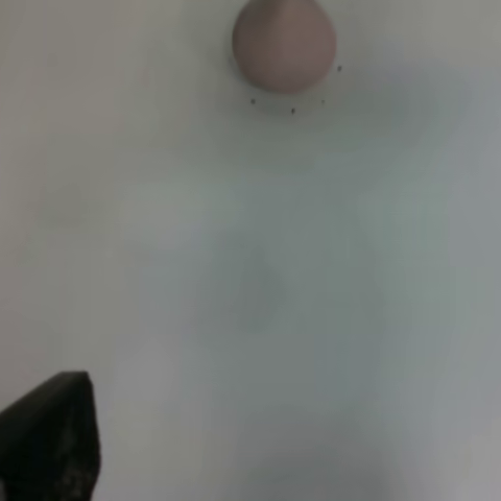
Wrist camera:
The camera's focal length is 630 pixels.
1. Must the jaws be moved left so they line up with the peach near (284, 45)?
Yep
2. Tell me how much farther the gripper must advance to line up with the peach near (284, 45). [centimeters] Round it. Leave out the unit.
32
